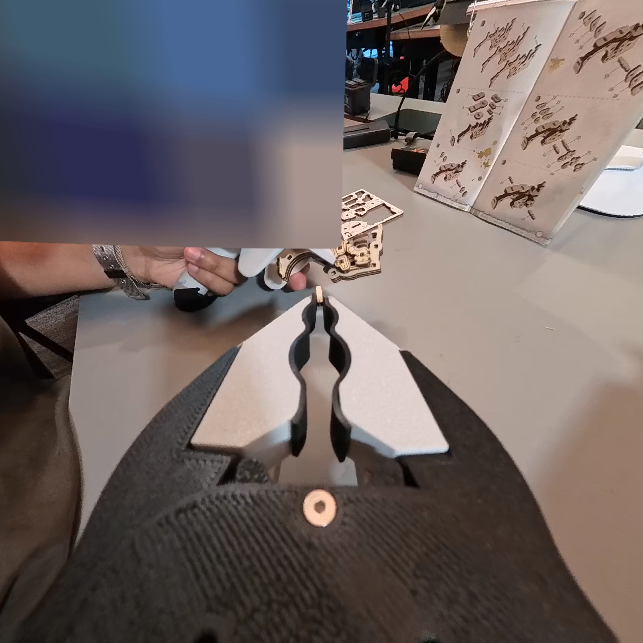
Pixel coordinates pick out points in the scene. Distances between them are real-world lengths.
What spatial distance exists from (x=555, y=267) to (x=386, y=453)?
0.271 metres

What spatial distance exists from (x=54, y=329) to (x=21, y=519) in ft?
5.582

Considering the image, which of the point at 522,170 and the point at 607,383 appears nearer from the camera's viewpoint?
the point at 607,383

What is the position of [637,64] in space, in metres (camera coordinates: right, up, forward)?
(0.221, 0.180, 0.189)

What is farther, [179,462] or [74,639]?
[179,462]

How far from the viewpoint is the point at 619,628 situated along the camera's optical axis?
0.108 m

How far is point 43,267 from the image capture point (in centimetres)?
25.5

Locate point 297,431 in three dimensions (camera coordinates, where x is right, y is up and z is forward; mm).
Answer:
(-6, -29, 71)

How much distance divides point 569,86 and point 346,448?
1.104 feet

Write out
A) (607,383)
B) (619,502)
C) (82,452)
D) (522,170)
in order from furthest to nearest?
1. (522,170)
2. (82,452)
3. (607,383)
4. (619,502)

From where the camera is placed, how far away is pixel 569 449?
15.0cm

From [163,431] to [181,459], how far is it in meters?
0.010

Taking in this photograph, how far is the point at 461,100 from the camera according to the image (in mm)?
295

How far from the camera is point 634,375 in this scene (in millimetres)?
170

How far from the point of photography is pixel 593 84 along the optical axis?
21.0cm

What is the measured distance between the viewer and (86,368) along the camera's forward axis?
24.6 cm

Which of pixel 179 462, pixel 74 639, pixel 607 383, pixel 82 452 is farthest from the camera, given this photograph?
pixel 82 452

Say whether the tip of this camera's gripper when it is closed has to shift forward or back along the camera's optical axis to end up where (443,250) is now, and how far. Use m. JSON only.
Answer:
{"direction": "forward", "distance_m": 0.124}

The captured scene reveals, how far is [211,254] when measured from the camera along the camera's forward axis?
0.232 m

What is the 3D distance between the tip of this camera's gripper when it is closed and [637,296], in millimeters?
249

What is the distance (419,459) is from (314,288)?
22.0cm

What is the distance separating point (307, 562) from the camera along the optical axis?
43mm

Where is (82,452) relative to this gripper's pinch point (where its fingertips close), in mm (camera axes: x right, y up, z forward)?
(-171, -108, 40)

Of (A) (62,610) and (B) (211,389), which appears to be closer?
(A) (62,610)

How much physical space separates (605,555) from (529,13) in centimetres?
39.5

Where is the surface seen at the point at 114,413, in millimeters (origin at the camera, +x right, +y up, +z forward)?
(-161, -72, 210)

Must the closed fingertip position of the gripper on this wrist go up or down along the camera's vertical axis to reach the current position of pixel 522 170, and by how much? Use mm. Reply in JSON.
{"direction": "up", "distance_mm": 131}
